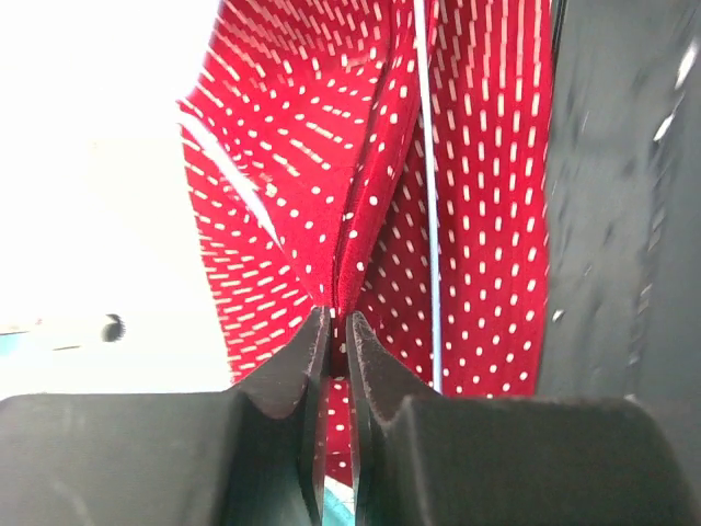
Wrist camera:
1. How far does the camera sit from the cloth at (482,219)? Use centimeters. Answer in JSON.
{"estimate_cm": 24.5}
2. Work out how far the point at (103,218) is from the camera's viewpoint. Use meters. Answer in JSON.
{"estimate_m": 0.352}
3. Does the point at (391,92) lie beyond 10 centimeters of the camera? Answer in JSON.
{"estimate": true}
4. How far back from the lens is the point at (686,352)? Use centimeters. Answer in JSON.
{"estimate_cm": 22.1}
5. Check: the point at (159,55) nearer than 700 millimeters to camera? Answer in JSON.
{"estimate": true}
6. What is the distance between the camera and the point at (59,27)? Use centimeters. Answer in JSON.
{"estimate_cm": 37.1}
